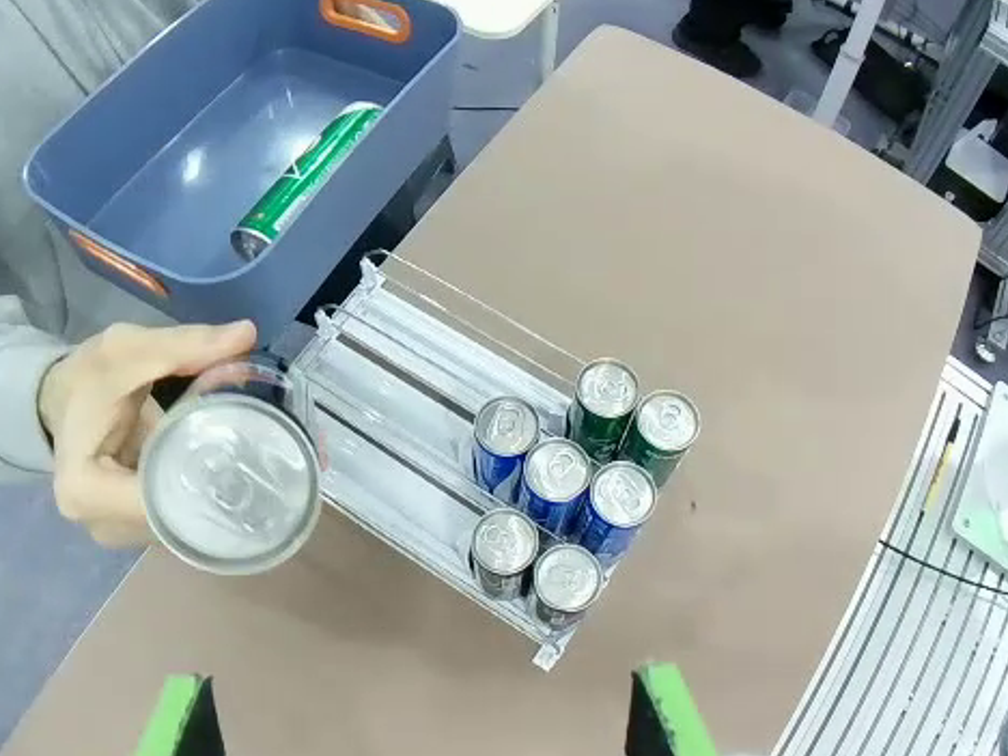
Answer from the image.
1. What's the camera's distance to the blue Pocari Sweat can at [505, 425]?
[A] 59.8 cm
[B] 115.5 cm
A
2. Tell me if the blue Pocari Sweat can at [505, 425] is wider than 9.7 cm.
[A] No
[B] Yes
A
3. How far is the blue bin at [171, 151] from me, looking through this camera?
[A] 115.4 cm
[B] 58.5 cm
B
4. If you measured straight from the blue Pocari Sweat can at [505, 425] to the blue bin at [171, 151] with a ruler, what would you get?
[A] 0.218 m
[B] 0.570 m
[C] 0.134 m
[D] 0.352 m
D
